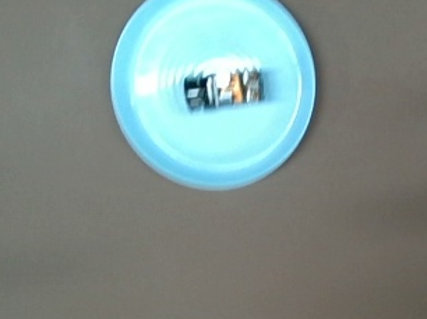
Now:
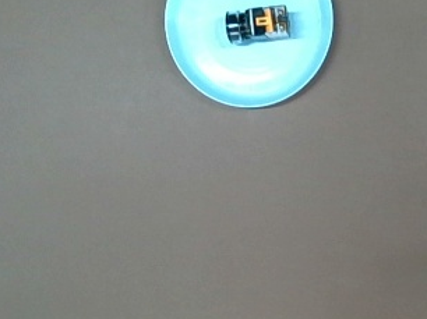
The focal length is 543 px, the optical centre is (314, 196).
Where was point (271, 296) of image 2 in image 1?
out of view
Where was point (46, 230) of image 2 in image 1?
out of view
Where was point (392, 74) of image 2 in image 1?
[388, 141]
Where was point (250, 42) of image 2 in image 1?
[215, 110]
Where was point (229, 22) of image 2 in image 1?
[189, 88]
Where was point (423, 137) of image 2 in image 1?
[425, 213]
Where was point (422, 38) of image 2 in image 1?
[422, 98]
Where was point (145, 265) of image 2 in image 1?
out of view
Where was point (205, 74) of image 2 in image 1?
[164, 147]
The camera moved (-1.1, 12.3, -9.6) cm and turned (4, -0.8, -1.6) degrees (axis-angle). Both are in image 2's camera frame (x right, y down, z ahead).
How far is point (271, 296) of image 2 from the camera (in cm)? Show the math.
Match in image 1: out of view, so can't triangulate
Depth ≈ 64.8 cm
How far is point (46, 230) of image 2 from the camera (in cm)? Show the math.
Match in image 1: out of view, so can't triangulate
Depth ≈ 65.1 cm
